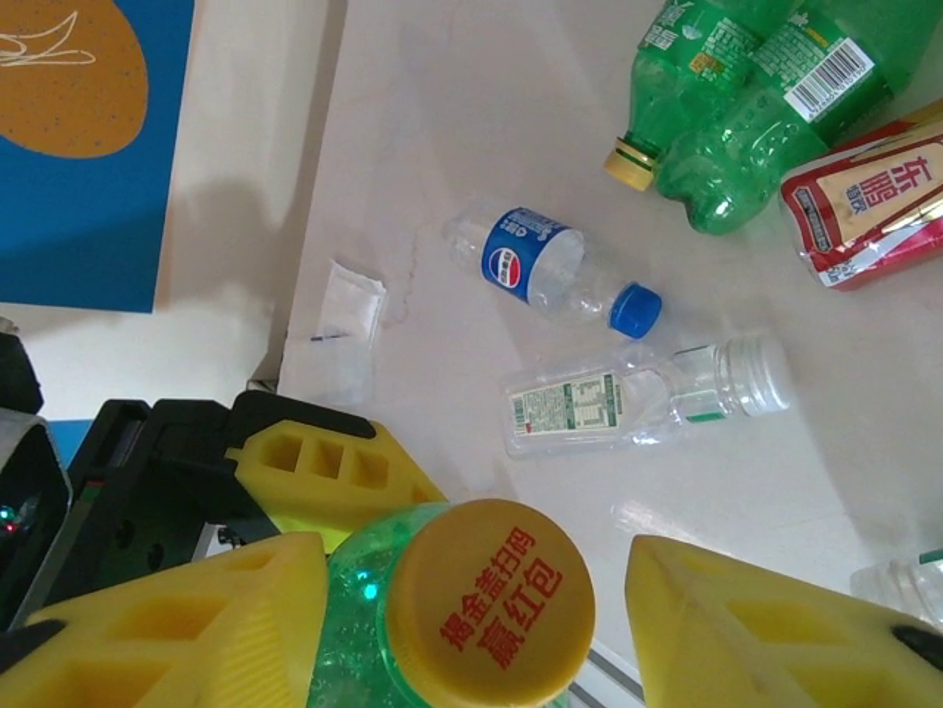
**How much lateral travel brings the tool tip in line with the crushed green bottle seen at column 843, row 55, in cm?**
Approximately 15.6 centimetres to the right.

**How far forward, along the gripper's axis, is the crushed green bottle seen at column 843, row 55 from the tips of the jaws, in cm?**
I'd say 20.7 centimetres.

